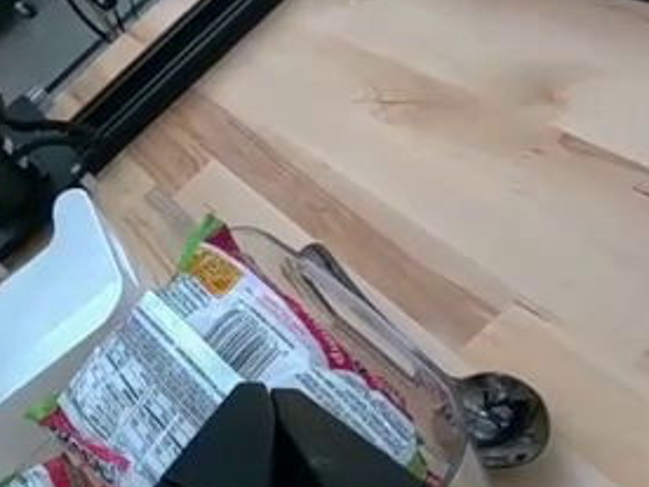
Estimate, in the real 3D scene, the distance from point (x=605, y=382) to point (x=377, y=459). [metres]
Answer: 0.290m
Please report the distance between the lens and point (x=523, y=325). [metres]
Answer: 0.378m
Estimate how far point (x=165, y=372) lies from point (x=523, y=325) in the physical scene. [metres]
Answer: 0.185m
